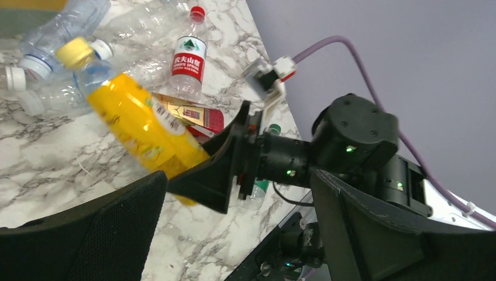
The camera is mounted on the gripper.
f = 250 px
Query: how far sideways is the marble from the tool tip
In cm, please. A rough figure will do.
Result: left 26
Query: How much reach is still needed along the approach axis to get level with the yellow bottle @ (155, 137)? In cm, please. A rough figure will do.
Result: 10
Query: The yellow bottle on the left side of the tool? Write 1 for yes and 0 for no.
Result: 1
